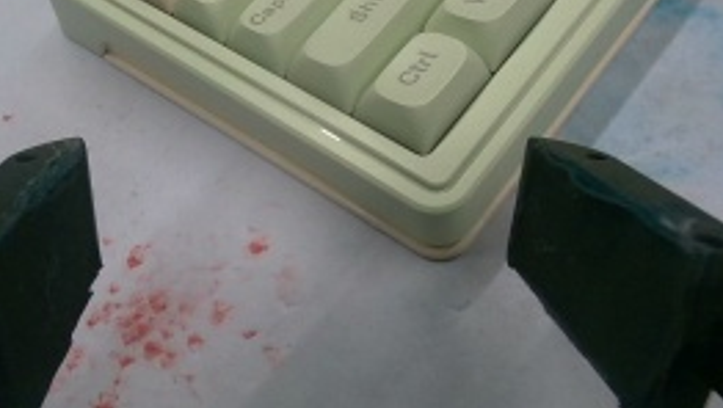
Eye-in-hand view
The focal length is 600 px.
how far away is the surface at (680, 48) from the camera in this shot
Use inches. 5.8 inches.
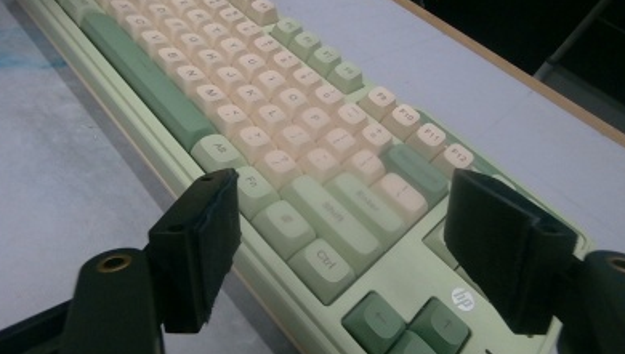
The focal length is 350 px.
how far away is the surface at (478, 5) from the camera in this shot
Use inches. 62.0 inches.
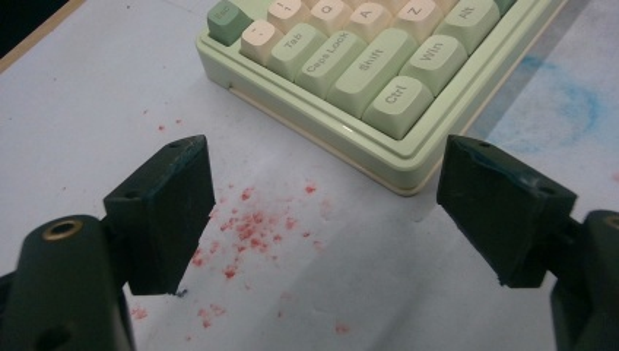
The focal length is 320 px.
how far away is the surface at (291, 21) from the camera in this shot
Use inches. 5.9 inches.
